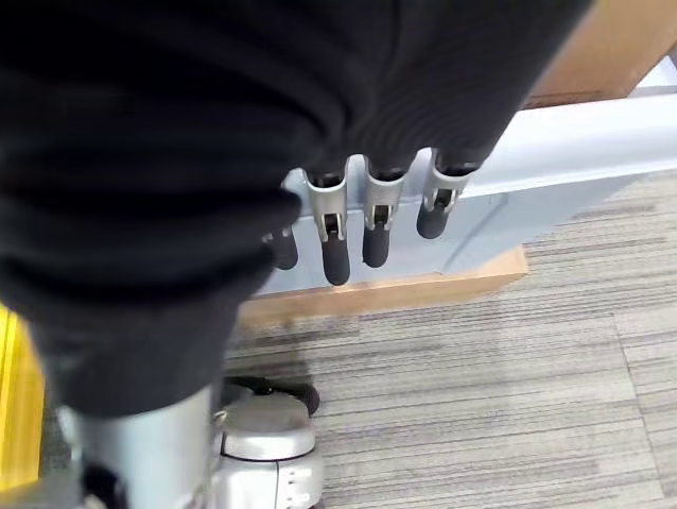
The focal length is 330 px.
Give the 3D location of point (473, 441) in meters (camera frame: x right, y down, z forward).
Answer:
(0.197, 0.273, 0.490)

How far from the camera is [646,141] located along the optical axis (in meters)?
0.157

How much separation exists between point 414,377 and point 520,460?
0.592 ft

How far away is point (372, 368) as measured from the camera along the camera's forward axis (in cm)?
52.1

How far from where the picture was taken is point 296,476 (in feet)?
0.879

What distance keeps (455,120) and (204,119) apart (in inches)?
2.15

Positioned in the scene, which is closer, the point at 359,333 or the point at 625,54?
the point at 625,54

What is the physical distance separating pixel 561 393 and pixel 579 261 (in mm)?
205

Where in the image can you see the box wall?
(550, 159)

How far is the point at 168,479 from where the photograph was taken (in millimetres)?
96

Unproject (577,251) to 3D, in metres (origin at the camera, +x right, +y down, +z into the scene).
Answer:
(0.380, -0.004, 0.559)

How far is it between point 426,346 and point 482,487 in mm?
203

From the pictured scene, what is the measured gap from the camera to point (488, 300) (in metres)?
0.544

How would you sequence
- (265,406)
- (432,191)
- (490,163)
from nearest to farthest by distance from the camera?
(432,191)
(490,163)
(265,406)

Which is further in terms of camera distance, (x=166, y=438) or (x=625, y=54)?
(x=625, y=54)

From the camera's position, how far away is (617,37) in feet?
0.413

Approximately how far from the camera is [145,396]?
64 millimetres

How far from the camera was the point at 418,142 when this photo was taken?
0.086m
